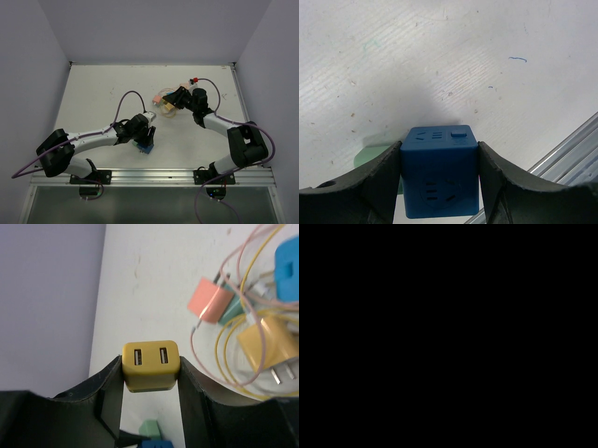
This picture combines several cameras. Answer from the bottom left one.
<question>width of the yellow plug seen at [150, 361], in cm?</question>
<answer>3.9 cm</answer>
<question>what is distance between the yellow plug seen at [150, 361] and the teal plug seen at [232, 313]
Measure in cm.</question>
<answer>14.2 cm</answer>
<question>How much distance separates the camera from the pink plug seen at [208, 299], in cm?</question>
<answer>21.0 cm</answer>
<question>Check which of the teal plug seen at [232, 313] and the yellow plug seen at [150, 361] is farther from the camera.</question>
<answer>the teal plug</answer>
